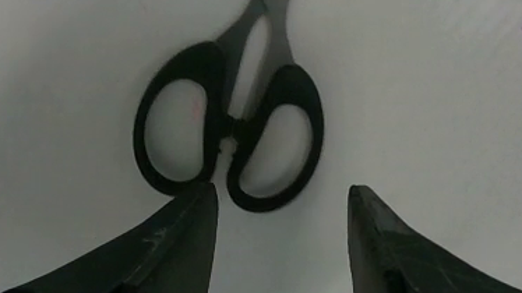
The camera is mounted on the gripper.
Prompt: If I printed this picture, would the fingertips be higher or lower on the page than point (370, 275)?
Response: In the picture, the fingertips appear higher than point (370, 275).

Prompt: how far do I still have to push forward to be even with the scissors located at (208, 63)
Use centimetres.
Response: The scissors located at (208, 63) is 3.7 cm ahead.

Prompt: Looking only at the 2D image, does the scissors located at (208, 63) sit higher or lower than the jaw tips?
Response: In the 2D image, the scissors located at (208, 63) appears higher than the jaw tips.

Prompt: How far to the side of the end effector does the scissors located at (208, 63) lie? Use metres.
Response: 0.021 m left.

